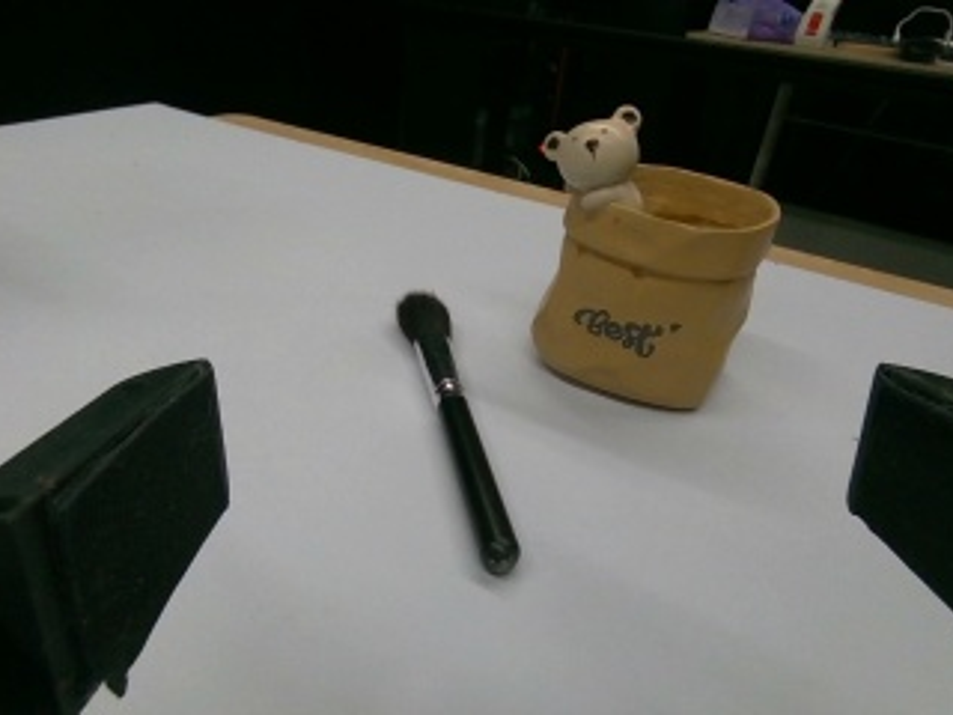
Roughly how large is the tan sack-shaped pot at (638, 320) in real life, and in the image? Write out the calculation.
Physical span ≈ 9.9 cm
Edge pixels: (613, 392), (687, 171)
Apparent span = √((687 − 613)² + (392 − 171)²) = 233 px
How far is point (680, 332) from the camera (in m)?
0.236
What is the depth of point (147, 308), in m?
0.301
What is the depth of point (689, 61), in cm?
103.0
